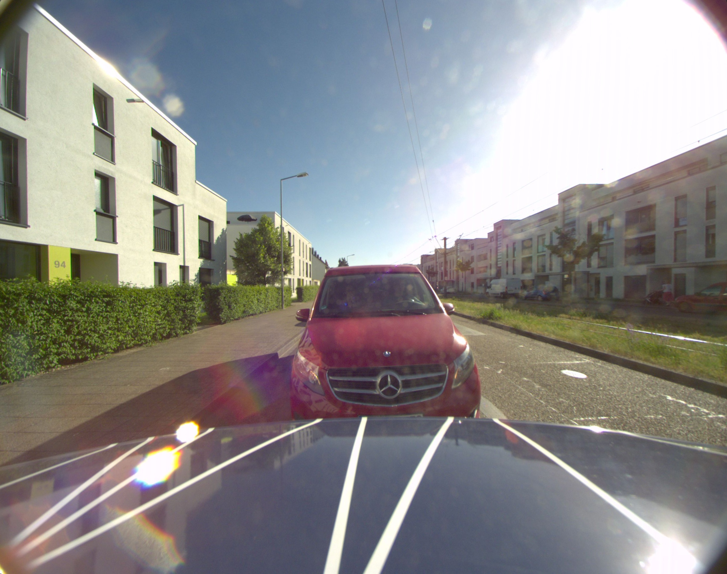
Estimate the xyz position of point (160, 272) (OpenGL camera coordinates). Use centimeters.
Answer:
(-913, 76, -1140)

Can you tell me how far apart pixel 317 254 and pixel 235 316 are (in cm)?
6222

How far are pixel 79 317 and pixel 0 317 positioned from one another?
41.9 inches

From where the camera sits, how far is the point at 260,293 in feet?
42.7

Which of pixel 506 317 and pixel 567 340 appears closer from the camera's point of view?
pixel 567 340

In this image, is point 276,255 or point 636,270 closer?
point 276,255

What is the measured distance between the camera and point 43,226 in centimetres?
709

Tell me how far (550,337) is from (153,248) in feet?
49.0

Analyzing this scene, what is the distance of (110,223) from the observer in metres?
9.05

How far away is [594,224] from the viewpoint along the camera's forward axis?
27.8 meters

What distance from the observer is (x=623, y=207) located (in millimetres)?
24742

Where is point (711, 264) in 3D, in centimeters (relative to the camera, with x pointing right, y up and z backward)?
(2198, 159, -1618)

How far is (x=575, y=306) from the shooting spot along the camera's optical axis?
19195 millimetres

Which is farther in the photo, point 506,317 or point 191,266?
point 191,266

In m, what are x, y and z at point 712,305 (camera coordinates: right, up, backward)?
(17.69, -0.81, -12.98)

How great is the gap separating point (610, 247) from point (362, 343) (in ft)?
114

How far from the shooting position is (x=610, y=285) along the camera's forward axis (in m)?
26.1

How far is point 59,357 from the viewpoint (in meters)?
4.44

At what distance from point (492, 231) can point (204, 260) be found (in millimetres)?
51990

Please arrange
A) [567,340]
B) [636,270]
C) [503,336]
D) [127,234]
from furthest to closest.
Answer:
[636,270] → [127,234] → [503,336] → [567,340]

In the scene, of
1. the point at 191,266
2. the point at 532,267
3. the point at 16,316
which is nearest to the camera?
the point at 16,316

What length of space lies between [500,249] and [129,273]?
5172 cm

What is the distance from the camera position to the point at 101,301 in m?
5.01
